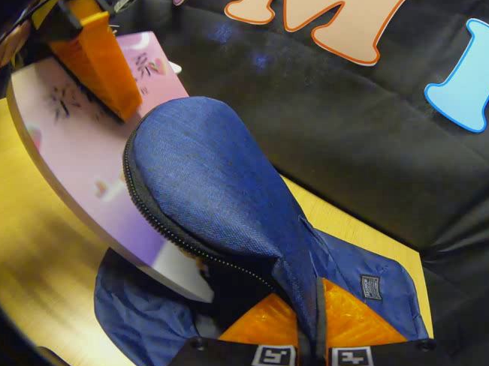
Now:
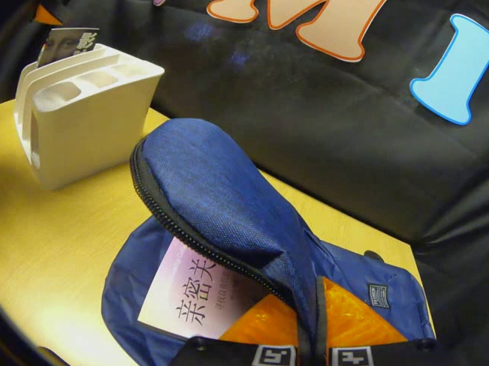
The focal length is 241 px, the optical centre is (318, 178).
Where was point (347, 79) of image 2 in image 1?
[362, 82]
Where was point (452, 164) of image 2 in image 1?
[465, 172]
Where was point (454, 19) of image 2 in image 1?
[470, 23]
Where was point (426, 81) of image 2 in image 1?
[441, 87]
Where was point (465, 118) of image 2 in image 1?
[480, 125]
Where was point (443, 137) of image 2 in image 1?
[457, 144]
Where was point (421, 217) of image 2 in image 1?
[432, 225]
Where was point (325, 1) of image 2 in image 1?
[340, 4]
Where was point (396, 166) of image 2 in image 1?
[408, 172]
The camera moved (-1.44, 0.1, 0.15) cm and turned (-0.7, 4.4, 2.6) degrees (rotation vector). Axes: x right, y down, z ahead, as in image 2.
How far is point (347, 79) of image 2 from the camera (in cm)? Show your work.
Same point in image 1: (362, 82)
Lens distortion: too large to triangulate
Depth by eye ≈ 46.0 cm
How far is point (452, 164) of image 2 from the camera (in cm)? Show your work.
Same point in image 1: (465, 172)
Lens distortion: too large to triangulate
Depth by eye ≈ 49.6 cm
